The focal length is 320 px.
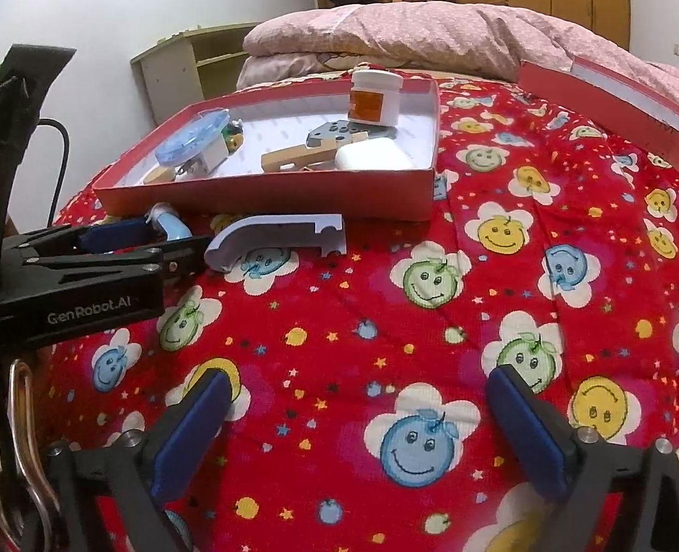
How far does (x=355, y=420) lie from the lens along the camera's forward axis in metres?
0.107

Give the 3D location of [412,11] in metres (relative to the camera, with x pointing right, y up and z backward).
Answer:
(0.175, 0.693, -0.600)

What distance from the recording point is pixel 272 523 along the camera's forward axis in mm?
85

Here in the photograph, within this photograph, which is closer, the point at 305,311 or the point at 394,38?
the point at 305,311

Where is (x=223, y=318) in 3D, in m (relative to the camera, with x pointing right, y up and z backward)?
(-0.056, -0.020, -0.144)

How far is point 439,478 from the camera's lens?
0.088m

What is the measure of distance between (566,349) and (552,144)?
6.97 inches

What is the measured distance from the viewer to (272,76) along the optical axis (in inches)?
28.99

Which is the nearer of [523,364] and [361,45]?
[523,364]

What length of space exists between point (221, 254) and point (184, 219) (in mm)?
73

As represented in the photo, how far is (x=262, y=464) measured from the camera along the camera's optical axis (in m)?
0.100

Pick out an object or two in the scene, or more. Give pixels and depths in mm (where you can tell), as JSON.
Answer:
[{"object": "red box lid", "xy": [612, 104]}, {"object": "red shallow box", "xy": [267, 194], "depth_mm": 170}]

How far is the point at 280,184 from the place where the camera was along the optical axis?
0.161m

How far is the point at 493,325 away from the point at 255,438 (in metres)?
0.105

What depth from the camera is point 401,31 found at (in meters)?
0.590

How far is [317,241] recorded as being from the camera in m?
0.158

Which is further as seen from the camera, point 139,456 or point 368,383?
point 368,383

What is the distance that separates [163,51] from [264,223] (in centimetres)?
150.2
